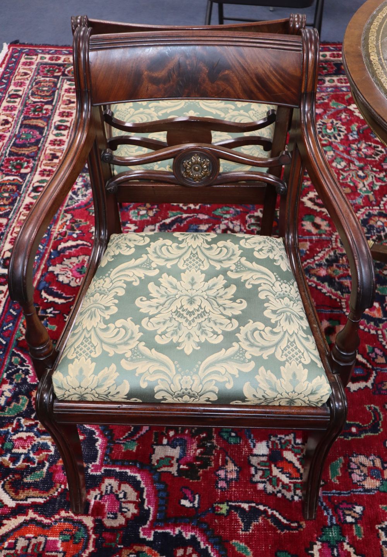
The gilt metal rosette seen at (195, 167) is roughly 0.09 m across.
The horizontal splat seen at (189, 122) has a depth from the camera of 1.51 m.
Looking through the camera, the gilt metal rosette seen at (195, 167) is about 1.45 m away.
